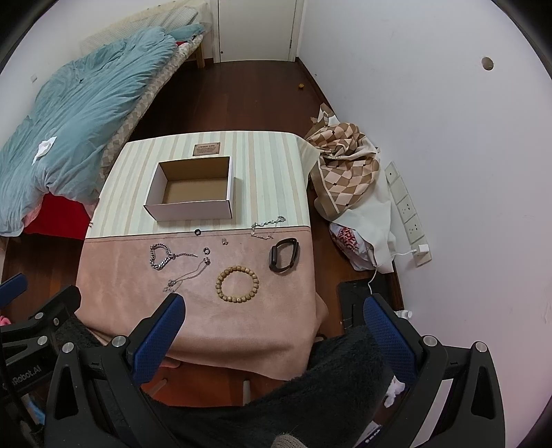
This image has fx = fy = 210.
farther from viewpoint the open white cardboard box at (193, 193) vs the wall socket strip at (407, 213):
the wall socket strip
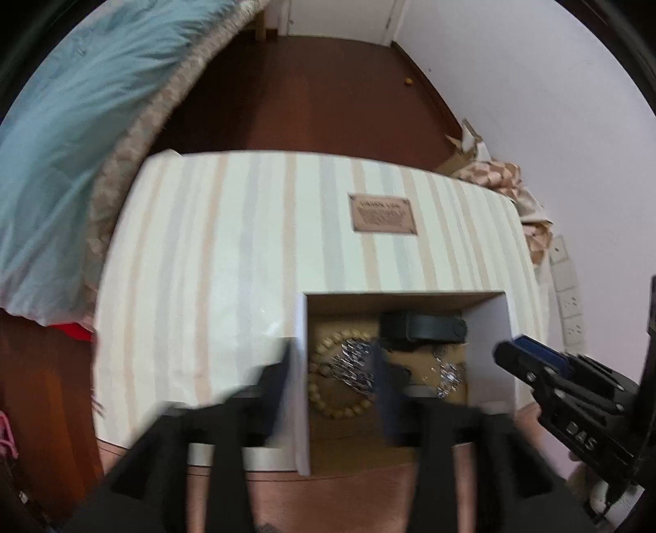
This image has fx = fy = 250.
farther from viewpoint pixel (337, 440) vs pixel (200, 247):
pixel (200, 247)
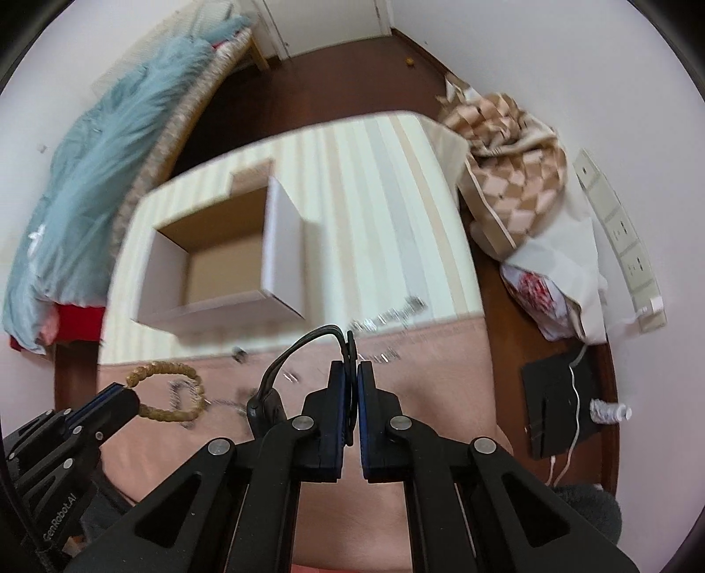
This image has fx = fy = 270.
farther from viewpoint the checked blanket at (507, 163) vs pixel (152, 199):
the checked blanket at (507, 163)
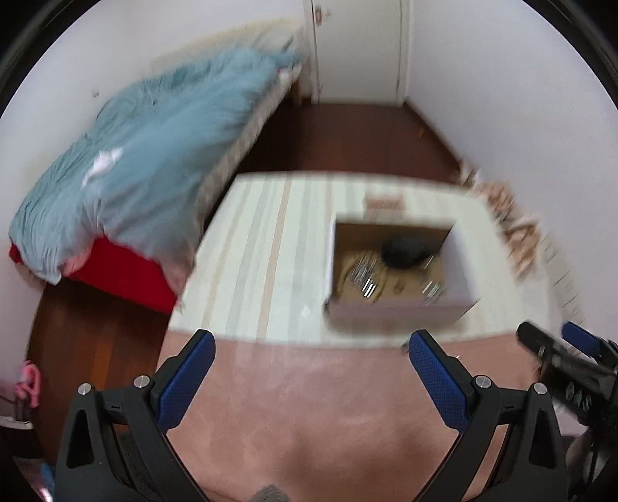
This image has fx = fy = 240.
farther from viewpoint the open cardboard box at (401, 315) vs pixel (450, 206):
pixel (450, 206)
